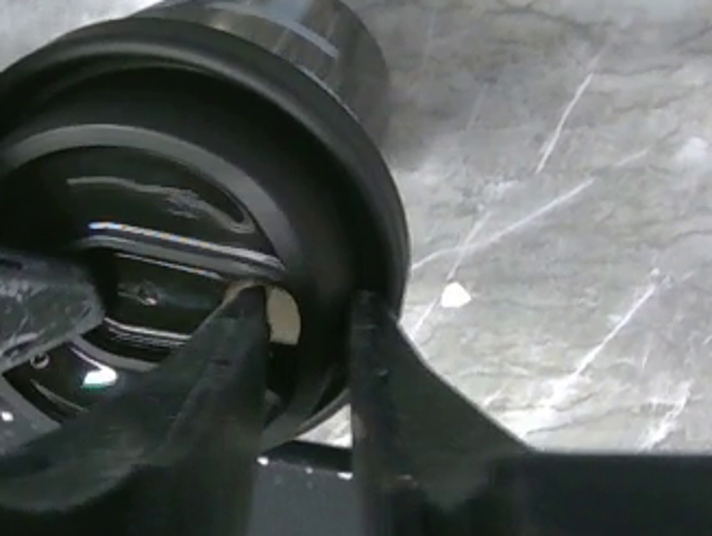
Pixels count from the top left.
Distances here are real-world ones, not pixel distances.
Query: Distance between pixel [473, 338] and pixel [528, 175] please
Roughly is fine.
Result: 61 mm
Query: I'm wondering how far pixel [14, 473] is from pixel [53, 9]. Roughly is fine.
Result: 191 mm
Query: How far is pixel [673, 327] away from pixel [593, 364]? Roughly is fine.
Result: 28 mm
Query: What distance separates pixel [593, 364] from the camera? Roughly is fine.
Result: 273 mm
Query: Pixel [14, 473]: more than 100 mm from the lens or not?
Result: No
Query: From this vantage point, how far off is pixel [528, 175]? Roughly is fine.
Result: 239 mm
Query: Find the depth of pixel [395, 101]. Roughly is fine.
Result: 232 mm
